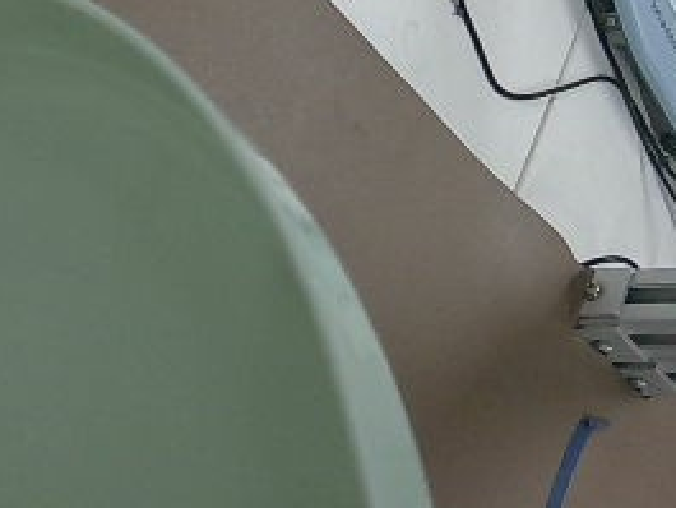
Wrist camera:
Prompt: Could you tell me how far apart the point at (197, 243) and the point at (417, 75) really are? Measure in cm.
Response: 46.3 cm

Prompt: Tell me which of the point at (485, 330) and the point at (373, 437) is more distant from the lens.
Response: The point at (485, 330)

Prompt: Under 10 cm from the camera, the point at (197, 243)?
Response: No

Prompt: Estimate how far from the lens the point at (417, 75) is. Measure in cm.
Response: 65.2 cm

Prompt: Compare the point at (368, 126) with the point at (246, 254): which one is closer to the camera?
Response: The point at (246, 254)

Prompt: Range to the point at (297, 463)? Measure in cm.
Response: 18.9 cm

